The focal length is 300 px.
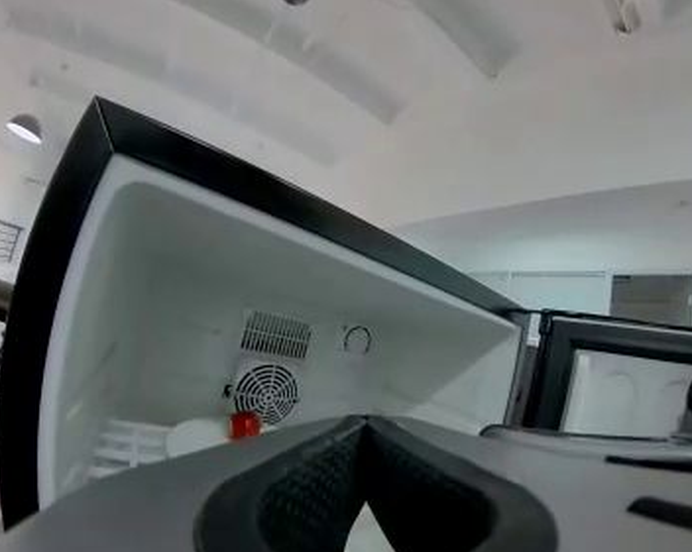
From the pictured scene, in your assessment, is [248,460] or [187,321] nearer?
[248,460]

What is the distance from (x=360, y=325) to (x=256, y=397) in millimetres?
173

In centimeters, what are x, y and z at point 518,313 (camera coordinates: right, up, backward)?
(18.5, -4.1, -28.8)

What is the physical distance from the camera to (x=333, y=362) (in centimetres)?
39.7

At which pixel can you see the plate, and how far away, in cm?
(195, 441), 27.7 cm

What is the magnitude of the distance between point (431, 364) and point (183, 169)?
34.5 centimetres

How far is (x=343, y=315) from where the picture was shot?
402 millimetres

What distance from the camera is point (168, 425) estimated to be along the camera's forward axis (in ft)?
0.925

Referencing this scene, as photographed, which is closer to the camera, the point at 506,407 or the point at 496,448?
the point at 496,448

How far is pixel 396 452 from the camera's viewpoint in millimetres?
85

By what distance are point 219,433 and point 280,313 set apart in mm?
155

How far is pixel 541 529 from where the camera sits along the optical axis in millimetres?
41

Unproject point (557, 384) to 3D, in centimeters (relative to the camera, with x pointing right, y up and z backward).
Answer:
(20.4, -10.6, -23.9)

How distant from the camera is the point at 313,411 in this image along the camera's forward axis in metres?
0.379

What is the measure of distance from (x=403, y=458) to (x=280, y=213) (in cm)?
11.9

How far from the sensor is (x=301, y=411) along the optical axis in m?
0.368

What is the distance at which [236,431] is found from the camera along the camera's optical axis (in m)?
0.291

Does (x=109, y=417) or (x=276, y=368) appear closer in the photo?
(x=109, y=417)

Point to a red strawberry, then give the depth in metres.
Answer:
[246, 423], 0.293 metres
